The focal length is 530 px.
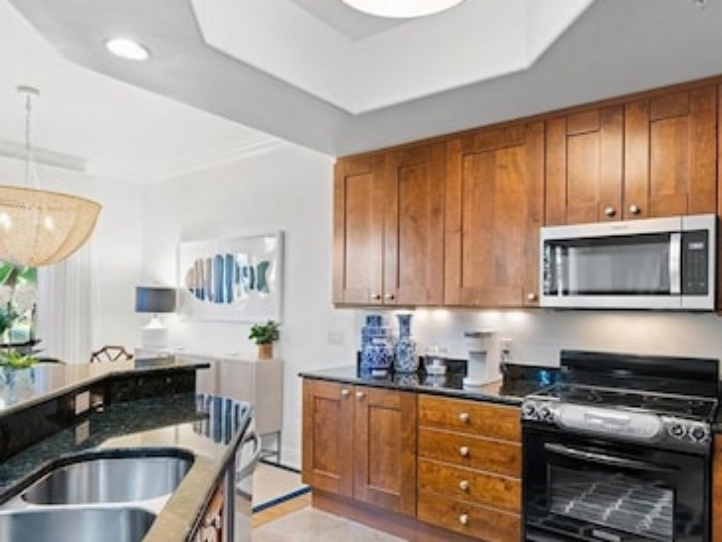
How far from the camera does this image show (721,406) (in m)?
2.40

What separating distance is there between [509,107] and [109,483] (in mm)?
2492

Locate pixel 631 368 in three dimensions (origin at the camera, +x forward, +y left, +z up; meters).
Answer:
(2.75, -1.43, -0.52)

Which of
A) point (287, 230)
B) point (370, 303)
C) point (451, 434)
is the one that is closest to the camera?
point (451, 434)

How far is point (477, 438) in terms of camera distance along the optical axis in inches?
107

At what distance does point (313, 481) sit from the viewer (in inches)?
136

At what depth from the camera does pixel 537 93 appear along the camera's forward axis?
264 cm

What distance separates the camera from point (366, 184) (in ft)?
12.1

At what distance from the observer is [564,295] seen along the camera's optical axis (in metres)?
2.72

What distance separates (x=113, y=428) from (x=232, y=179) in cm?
351

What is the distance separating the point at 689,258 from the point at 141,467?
238cm

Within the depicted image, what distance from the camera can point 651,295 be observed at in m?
2.45

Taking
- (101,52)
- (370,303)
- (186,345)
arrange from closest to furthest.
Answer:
(101,52) → (370,303) → (186,345)

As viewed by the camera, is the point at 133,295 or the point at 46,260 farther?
the point at 133,295

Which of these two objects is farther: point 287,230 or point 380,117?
point 287,230

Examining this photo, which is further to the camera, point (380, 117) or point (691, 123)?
point (380, 117)

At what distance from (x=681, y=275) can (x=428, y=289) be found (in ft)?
4.59

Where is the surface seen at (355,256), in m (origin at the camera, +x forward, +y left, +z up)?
(3.72, 0.04, 0.09)

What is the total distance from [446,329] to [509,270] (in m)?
0.76

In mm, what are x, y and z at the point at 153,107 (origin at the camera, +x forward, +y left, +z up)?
(4089, 1543, 1203)

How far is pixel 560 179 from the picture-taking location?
9.28 ft

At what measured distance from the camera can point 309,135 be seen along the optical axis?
11.0ft

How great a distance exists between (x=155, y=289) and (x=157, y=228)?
903 millimetres
